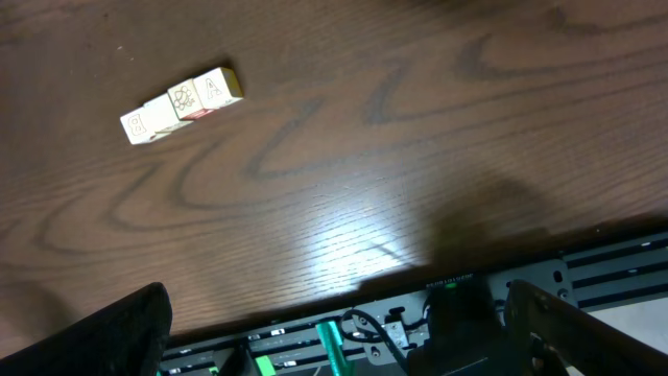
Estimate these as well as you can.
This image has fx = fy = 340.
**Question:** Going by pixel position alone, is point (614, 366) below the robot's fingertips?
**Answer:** yes

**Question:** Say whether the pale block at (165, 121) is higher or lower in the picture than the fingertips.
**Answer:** higher

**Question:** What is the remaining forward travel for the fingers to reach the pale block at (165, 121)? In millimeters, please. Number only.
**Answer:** 255

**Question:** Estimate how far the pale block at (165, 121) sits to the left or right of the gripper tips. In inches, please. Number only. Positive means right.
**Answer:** -6.5

